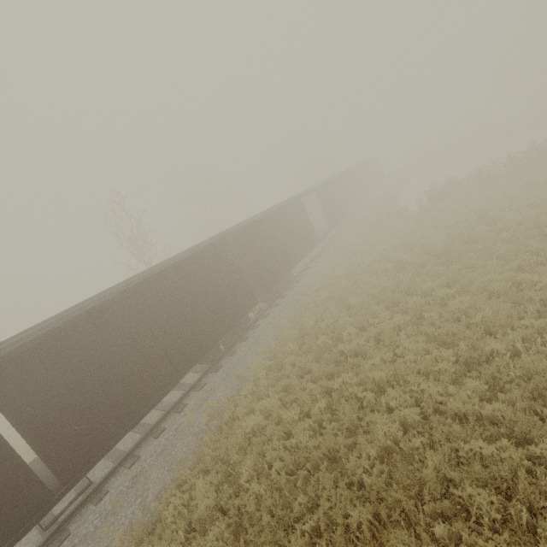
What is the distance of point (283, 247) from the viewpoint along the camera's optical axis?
16.6 meters

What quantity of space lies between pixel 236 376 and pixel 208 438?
2.43 metres

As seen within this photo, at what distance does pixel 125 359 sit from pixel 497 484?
30.0ft

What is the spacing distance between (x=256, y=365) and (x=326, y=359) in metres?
2.91

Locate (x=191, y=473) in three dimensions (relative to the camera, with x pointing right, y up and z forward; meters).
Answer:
(-2.29, -5.61, 7.66)

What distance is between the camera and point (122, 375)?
8.27 m

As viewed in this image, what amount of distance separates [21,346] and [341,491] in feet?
25.8

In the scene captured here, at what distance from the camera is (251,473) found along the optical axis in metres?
6.88

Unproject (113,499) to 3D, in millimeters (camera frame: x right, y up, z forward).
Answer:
(-4399, -6206, 7508)

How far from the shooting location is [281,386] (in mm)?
9391

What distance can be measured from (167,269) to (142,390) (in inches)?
163

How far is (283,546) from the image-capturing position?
509cm

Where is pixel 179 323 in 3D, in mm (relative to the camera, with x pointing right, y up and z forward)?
(-3478, -1858, 10164)

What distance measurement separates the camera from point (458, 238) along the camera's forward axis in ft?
42.3

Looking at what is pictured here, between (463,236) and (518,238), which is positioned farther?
(463,236)

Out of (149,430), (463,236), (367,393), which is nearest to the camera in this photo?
(367,393)

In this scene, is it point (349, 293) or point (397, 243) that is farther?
point (397, 243)

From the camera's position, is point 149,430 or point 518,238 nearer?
point 149,430

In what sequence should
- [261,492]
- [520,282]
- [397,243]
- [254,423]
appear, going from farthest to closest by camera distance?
1. [397,243]
2. [520,282]
3. [254,423]
4. [261,492]

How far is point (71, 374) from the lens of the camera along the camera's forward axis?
289 inches

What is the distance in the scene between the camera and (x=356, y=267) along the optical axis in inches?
617

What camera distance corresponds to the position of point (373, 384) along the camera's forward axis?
7.15 m
